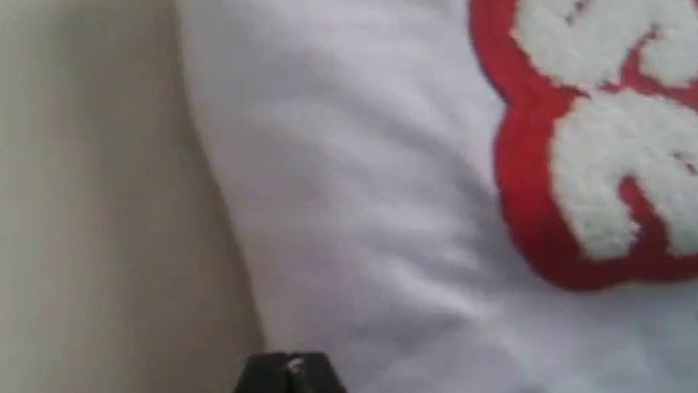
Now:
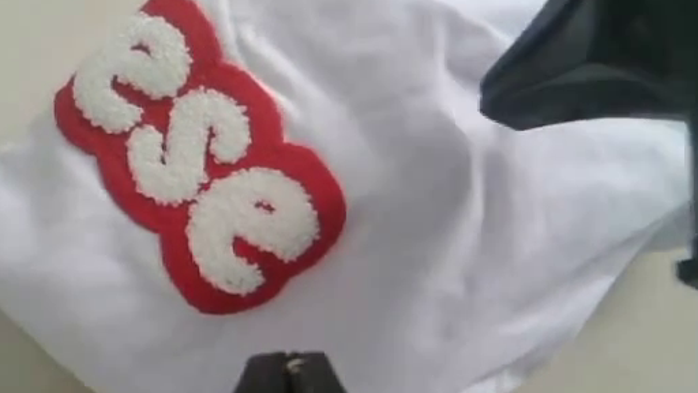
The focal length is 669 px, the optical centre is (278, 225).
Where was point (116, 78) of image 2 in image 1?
out of view
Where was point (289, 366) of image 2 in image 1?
on the gripper
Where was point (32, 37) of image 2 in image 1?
out of view
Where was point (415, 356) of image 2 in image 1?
out of view
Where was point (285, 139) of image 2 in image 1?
out of view
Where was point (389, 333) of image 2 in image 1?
out of view
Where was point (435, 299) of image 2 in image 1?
out of view
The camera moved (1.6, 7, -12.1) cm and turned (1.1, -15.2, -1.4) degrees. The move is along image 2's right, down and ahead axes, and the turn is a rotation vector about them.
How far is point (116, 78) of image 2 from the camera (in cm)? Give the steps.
Same point in image 1: out of view, so can't triangulate
Depth by eye ≈ 23.9 cm
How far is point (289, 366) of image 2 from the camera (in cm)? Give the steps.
Same point in image 1: it moves with the camera, so can't triangulate
Depth by eye ≈ 10.8 cm
